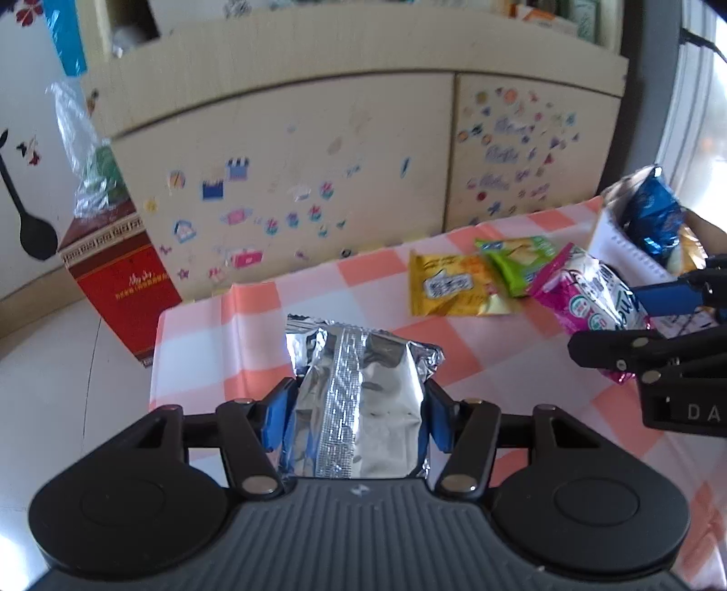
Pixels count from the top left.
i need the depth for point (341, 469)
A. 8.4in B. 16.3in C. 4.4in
C
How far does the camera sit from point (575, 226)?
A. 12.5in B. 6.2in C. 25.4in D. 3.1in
A
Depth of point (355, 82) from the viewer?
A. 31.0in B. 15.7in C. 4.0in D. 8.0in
D
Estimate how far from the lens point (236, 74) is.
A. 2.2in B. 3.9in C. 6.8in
C
